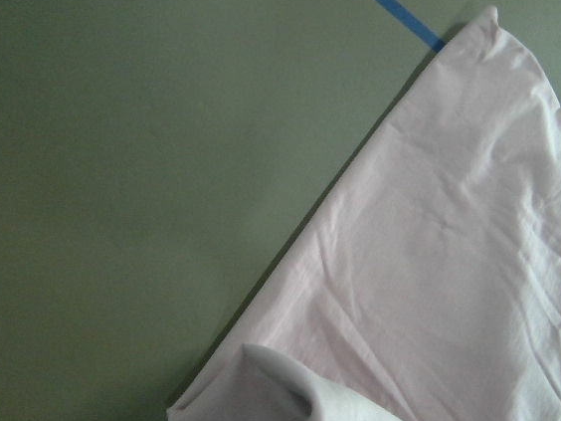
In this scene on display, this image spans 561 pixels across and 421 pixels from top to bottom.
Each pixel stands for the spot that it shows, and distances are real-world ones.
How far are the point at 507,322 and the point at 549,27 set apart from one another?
0.217 metres

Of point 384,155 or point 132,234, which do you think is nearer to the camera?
point 132,234

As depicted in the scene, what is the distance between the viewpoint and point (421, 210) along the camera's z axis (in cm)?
30.3

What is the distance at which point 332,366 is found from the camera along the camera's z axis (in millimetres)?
283

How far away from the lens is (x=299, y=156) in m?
0.292

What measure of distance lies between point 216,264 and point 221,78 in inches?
4.49

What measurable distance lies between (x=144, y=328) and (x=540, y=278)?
0.262 meters

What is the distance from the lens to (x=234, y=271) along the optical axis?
0.911 ft

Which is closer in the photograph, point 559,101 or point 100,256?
point 100,256

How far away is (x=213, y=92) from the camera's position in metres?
0.284

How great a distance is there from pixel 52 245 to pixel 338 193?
170 mm

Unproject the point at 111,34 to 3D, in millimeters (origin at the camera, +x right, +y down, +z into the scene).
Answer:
(-100, -104, 276)

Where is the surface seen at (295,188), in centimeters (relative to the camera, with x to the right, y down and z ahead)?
(1.0, -1.4, 29.0)

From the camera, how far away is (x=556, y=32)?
0.337m

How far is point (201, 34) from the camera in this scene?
286 millimetres

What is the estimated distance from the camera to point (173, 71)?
281 millimetres

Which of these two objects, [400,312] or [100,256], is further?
[400,312]

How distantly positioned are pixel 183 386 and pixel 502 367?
0.677 feet

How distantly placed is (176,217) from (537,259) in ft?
0.803

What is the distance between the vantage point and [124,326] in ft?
0.863

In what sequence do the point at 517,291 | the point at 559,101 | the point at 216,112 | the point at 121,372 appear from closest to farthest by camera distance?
the point at 121,372, the point at 216,112, the point at 517,291, the point at 559,101

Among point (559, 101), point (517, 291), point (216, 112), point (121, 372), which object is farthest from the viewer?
point (559, 101)

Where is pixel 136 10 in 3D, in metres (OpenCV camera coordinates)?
(-0.086, -0.120, 0.280)
